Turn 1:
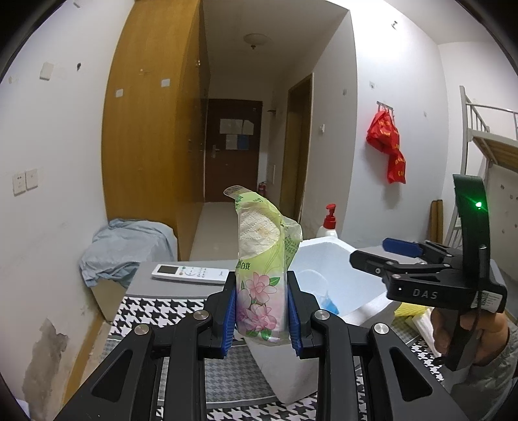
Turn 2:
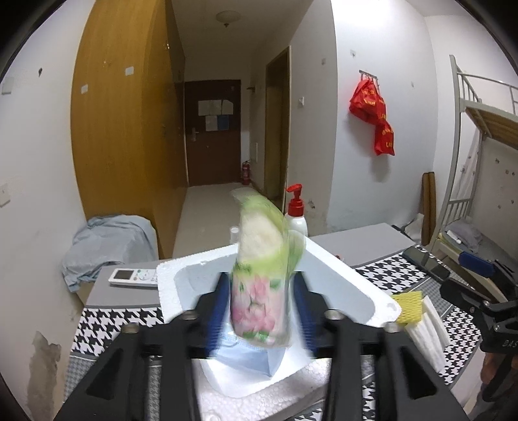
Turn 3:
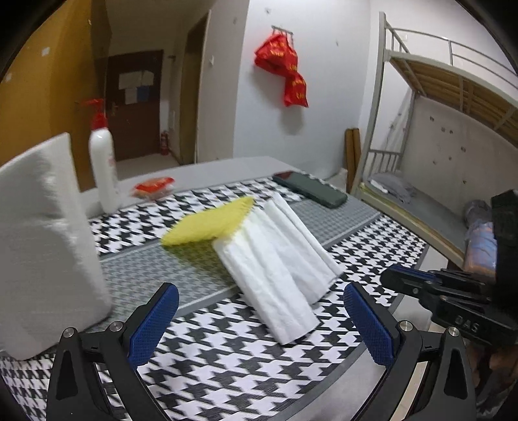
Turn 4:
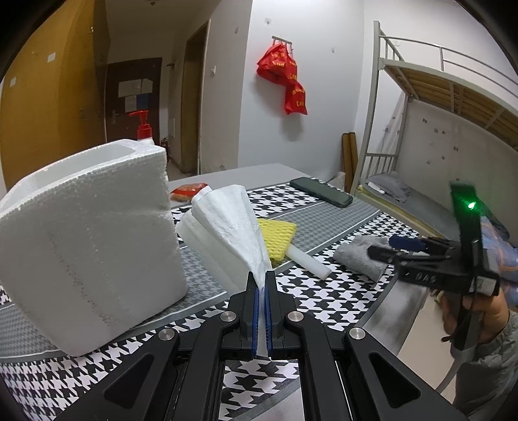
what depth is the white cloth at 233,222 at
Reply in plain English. Its depth is about 12.0 cm.
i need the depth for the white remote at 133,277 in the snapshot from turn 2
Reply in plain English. I'd estimate 36.3 cm.
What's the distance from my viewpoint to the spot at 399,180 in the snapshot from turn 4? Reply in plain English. Its depth is about 148.8 cm.
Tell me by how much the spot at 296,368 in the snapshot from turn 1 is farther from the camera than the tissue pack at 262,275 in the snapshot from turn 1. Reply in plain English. I'd say 5.1 cm.
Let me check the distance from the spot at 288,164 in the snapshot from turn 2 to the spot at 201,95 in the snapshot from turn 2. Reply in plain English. Approximately 236.5 cm.
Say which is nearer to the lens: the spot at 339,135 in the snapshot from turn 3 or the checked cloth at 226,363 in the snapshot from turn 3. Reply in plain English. Going with the checked cloth at 226,363 in the snapshot from turn 3.
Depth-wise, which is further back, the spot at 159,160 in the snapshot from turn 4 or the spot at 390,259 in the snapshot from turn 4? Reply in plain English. The spot at 390,259 in the snapshot from turn 4 is farther.
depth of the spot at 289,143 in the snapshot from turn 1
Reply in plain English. It's roughly 268.2 cm from the lens.
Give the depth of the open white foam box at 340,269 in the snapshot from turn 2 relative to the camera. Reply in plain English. I'd estimate 18.7 cm.
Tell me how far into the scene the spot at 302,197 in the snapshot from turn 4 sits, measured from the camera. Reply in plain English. Around 46.9 cm.
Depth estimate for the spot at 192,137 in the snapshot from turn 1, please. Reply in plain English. Approximately 194.3 cm.
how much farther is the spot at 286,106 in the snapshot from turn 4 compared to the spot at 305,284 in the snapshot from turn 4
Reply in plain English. Just about 112.0 cm.
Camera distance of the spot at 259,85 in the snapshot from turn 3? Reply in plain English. The spot at 259,85 in the snapshot from turn 3 sits about 114.6 cm away.
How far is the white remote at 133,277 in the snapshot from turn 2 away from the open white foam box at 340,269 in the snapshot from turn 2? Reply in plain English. Estimated: 40.6 cm.
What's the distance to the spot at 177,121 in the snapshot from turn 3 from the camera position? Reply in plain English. Maybe 242.2 cm.
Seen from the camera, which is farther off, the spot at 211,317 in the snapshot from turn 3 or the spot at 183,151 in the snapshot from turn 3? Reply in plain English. It would be the spot at 183,151 in the snapshot from turn 3.
